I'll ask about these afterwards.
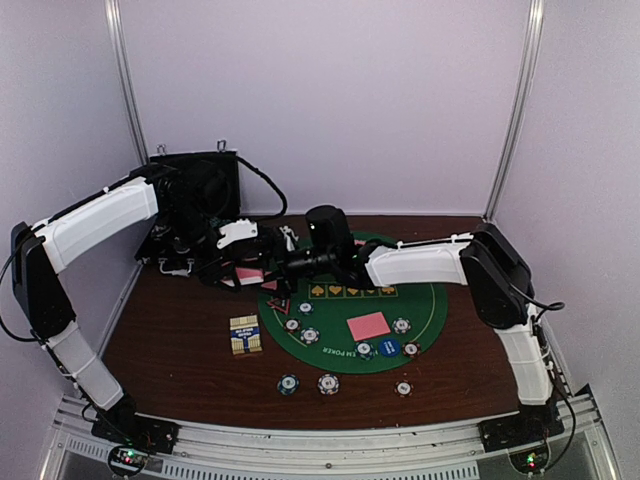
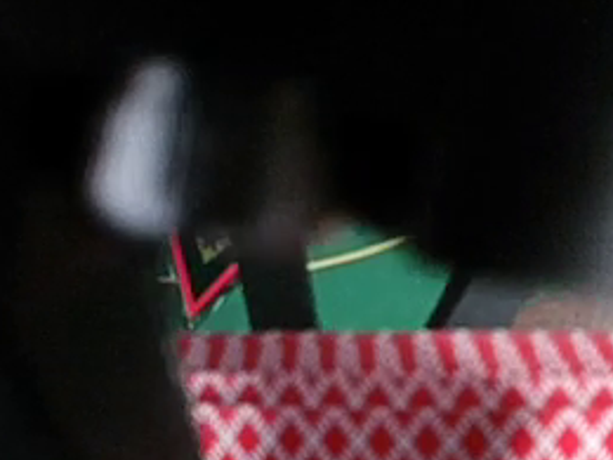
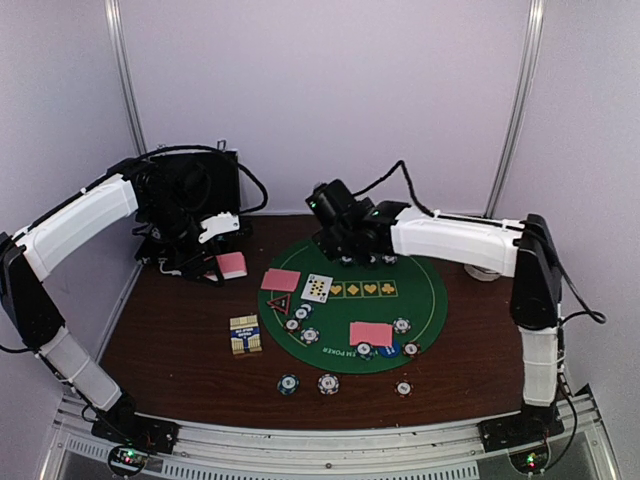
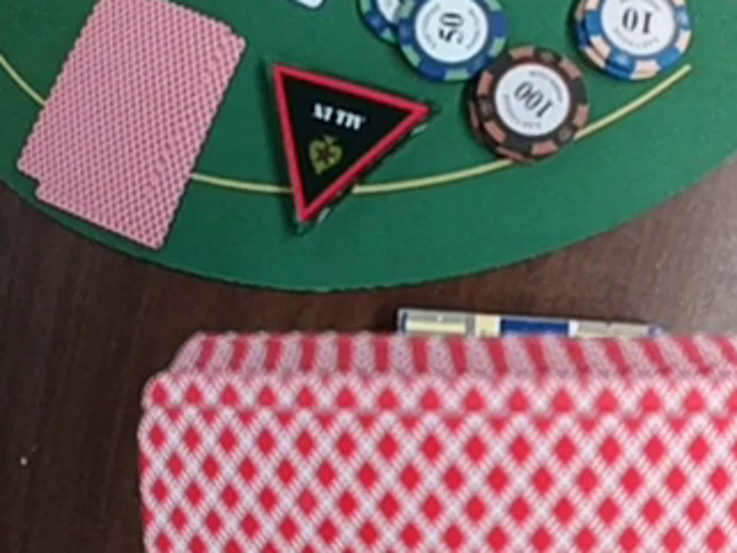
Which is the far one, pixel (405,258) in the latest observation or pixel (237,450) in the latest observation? Pixel (405,258) in the latest observation.
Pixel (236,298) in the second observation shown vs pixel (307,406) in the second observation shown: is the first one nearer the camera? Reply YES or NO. NO.
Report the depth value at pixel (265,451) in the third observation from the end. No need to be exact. 6 cm.
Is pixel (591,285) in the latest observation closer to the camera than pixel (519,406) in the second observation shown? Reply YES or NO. NO.
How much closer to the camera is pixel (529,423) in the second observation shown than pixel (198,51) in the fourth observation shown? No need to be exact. 23 cm.
